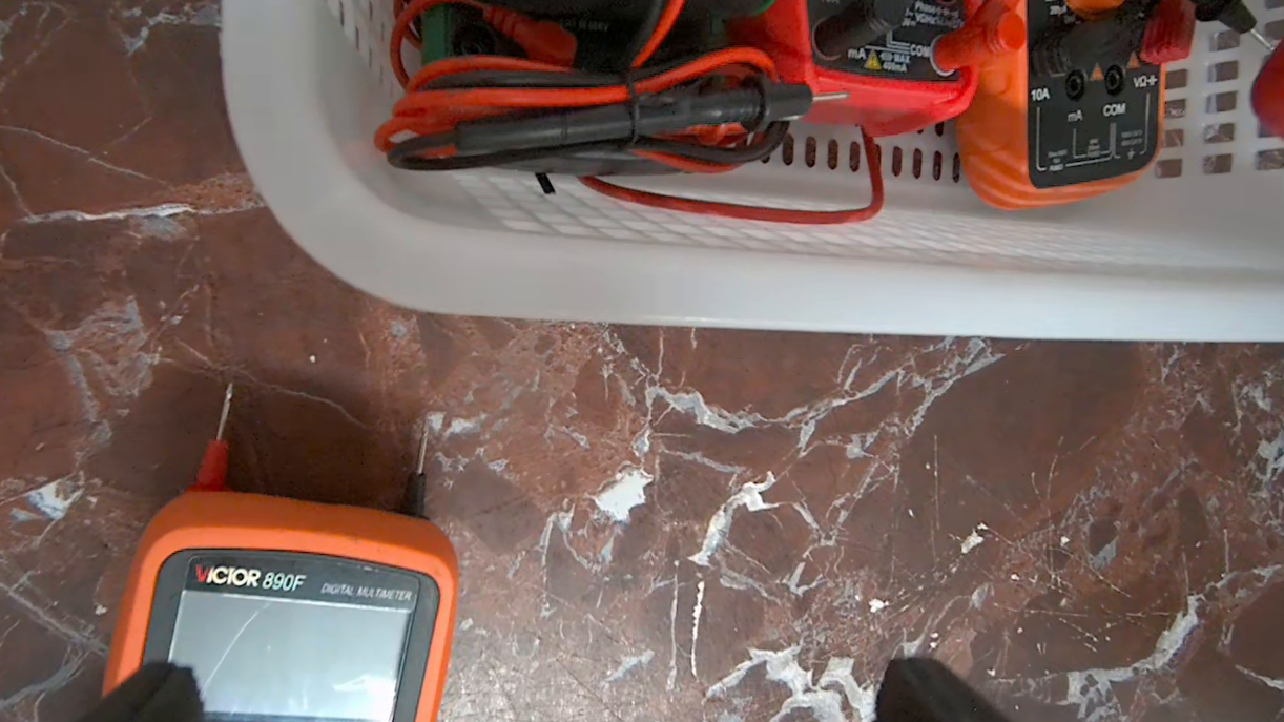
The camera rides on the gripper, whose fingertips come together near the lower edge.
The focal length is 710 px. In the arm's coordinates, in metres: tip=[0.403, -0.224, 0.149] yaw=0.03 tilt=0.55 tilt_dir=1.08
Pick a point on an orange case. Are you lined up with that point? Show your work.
Orange case: pixel (208, 521)
Going straight down, the gripper lands at: (414, 471)
Gap right in the picture ≈ -0.053 m
Gap up in the picture ≈ 0.001 m
Picture right, in the arm's axes = (cos(yaw), sin(yaw)) = (cos(0.03), sin(0.03)) = (1.000, 0.030)
Picture up, in the arm's axes = (-sin(yaw), cos(yaw)) = (-0.030, 1.000)
Move = gap right × picture right + gap up × picture up = -0.053 × (1.000, 0.030) + 0.001 × (-0.030, 1.000) = (-0.053, -0.001) m
New position = tip + move = (0.403, -0.224) + (-0.053, -0.001) = (0.350, -0.225) m
Length of the move = √((-0.053)² + (-0.001)²) = 0.053 m
Lined up (within 0.02 m)? 0.053 ≥ 0.02, so no
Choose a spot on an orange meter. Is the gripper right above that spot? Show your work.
Orange meter: pixel (299, 600)
Going straight down, the gripper lands at: (414, 471)
Gap right in the picture ≈ -0.033 m
Gap up in the picture ≈ -0.020 m
Picture right, in the arm's axes = (cos(yaw), sin(yaw)) = (cos(0.03), sin(0.03)) = (1.000, 0.030)
Picture up, in the arm's axes = (-sin(yaw), cos(yaw)) = (-0.030, 1.000)
Move = gap right × picture right + gap up × picture up = -0.033 × (1.000, 0.030) + (-0.020) × (-0.030, 1.000) = (-0.032, -0.021) m
New position = tip + move = (0.403, -0.224) + (-0.032, -0.021) = (0.371, -0.245) m
Length of the move = √((-0.032)² + (-0.021)²) = 0.038 m
Lined up (within 0.02 m)? 0.038 ≥ 0.02, so no
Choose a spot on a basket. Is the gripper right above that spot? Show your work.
Basket: pixel (1259, 241)
Going straight down, the gripper lands at: (414, 471)
Gap right in the picture ≈ 0.274 m
Gap up in the picture ≈ 0.067 m
Picture right, in the arm's axes = (cos(yaw), sin(yaw)) = (cos(0.03), sin(0.03)) = (1.000, 0.030)
Picture up, in the arm's axes = (-sin(yaw), cos(yaw)) = (-0.030, 1.000)
Move = gap right × picture right + gap up × picture up = 0.274 × (1.000, 0.030) + 0.067 × (-0.030, 1.000) = (0.272, 0.075) m
New position = tip + move = (0.403, -0.224) + (0.272, 0.075) = (0.675, -0.149) m
Length of the move = √(0.272² + 0.075²) = 0.282 m
Lined up (within 0.02 m)? 0.282 ≥ 0.02, so no
